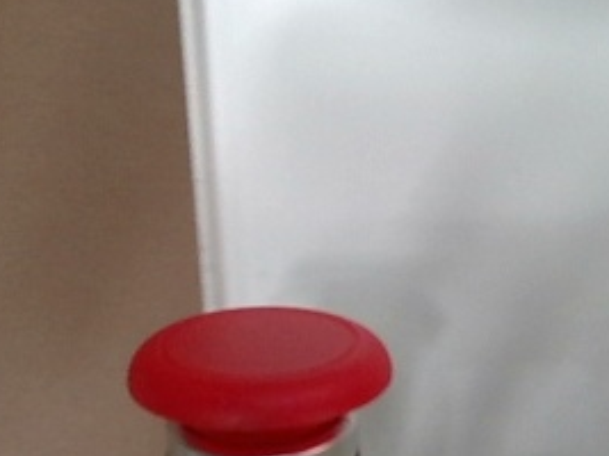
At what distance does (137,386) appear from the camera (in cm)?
12.9

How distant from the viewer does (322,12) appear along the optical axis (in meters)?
0.206

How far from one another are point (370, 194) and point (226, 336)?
0.082m

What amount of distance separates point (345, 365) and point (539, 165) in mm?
96

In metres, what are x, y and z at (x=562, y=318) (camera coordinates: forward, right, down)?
(0.213, 0.063, 0.022)

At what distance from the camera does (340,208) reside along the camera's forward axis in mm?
216

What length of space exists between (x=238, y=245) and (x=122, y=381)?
8.7 cm

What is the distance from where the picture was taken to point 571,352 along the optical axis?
8.45 inches

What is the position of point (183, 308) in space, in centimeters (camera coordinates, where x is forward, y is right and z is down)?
(27.5, -3.7, 2.6)

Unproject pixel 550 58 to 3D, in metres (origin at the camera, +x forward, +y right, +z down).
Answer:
(0.201, 0.055, -0.038)

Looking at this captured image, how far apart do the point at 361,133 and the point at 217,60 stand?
3.7 cm

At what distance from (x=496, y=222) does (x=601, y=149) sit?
1.14 inches

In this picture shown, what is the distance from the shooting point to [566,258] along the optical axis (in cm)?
21.0

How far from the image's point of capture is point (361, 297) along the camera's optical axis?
0.722 feet

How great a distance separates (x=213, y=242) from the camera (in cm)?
21.5

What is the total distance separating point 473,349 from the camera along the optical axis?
0.717ft

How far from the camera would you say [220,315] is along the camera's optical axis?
15.0 cm
